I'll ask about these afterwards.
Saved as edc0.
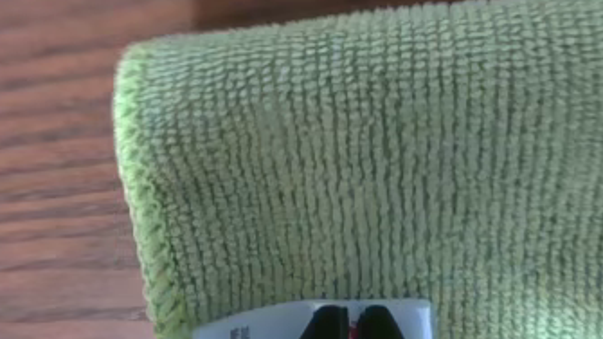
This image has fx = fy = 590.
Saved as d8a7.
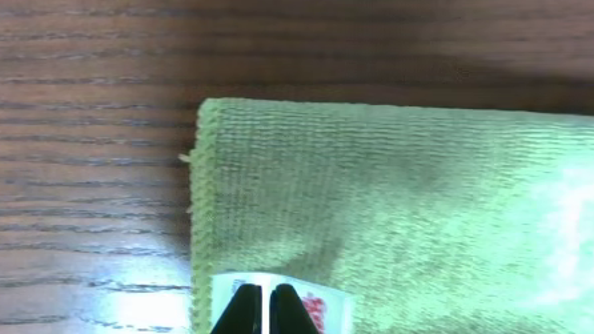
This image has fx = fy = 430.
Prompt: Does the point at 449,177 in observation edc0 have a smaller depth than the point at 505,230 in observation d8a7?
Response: Yep.

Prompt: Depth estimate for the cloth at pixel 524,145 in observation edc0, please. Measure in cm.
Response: 9.2 cm.

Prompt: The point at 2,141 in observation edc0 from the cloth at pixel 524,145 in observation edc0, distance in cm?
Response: 10.2 cm.

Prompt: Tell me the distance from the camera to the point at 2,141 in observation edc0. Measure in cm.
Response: 12.4 cm.

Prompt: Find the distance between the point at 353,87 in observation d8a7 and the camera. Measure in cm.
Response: 12.4 cm.

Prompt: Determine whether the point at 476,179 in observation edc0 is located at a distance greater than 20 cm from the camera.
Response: Nope.

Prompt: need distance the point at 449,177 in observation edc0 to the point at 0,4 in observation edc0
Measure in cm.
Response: 9.3 cm.

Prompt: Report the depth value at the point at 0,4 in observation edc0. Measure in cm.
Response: 11.8 cm.

